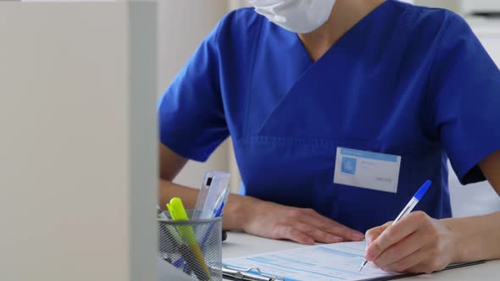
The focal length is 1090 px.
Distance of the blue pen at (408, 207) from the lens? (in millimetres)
1277
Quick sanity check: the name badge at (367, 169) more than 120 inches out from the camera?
No
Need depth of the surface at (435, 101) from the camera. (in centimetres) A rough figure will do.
151
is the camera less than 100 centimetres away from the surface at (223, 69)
No
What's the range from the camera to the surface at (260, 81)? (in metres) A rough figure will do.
1.63
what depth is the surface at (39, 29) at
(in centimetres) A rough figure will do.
87
